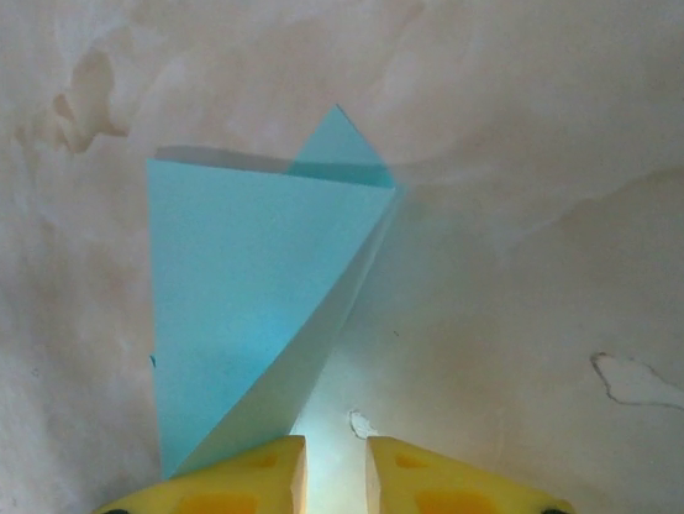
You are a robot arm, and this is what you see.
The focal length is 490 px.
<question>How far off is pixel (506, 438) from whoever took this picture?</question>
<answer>roughly 8.3 cm</answer>
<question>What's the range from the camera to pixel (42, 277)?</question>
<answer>roughly 19.1 cm</answer>
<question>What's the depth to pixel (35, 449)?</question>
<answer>roughly 22.7 cm</answer>
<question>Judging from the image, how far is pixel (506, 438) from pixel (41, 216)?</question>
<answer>roughly 18.1 cm</answer>
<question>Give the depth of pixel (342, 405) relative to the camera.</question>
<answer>roughly 10.4 cm</answer>
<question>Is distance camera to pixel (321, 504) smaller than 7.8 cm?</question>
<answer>no</answer>
